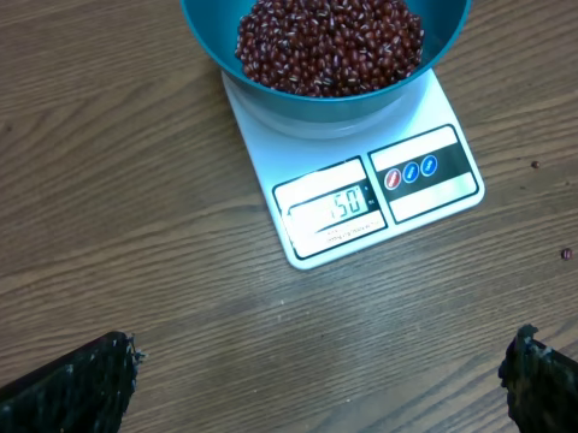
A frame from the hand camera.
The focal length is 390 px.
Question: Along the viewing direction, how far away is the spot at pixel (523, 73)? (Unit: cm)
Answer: ~30.6cm

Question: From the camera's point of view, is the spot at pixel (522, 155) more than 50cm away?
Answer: No

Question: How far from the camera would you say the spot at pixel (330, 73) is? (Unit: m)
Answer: ~0.254m

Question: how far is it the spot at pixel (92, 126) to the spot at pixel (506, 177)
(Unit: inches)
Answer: ~12.9in

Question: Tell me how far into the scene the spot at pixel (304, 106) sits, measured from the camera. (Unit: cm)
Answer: ~21.6cm

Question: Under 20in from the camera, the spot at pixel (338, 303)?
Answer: Yes

